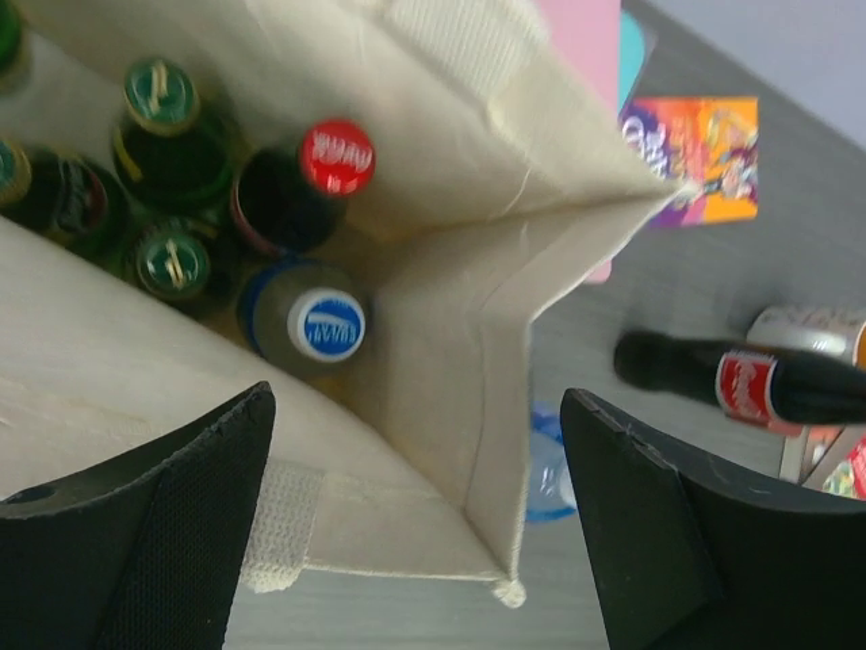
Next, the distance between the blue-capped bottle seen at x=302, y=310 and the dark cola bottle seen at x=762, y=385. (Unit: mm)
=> About 361 millimeters
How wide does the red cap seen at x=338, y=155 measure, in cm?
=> About 2.6 centimeters
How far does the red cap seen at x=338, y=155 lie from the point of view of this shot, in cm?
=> About 18.4 centimeters
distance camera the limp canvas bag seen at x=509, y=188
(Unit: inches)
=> About 7.8 inches
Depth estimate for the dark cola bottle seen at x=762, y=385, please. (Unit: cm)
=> About 40.5 centimeters
